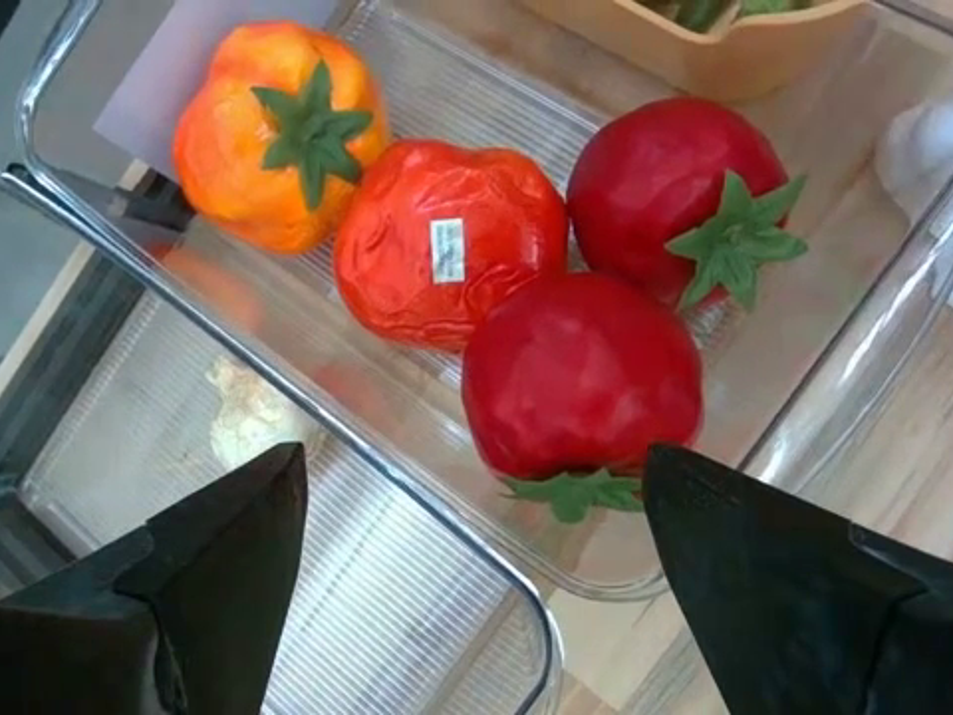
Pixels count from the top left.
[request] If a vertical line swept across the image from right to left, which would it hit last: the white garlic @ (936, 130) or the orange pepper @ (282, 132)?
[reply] the orange pepper
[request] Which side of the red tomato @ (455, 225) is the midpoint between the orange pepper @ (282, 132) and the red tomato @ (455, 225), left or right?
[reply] left
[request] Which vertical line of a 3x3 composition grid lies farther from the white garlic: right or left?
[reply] left
